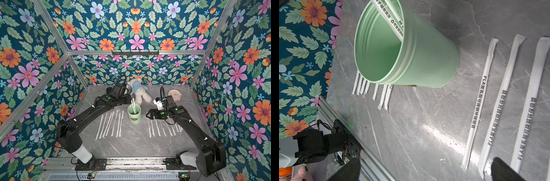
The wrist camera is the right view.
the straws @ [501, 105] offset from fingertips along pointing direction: 4.8 in
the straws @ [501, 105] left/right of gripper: right
